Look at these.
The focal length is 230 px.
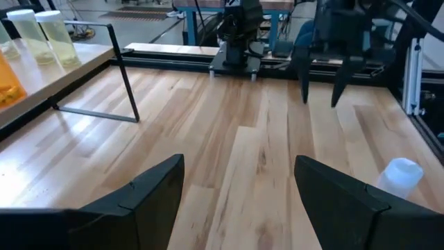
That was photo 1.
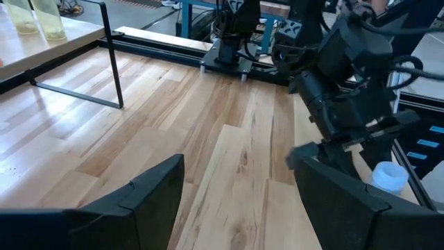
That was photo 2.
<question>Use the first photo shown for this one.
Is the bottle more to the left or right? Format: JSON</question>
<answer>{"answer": "right"}</answer>
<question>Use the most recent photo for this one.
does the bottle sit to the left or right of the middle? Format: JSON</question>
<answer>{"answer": "left"}</answer>
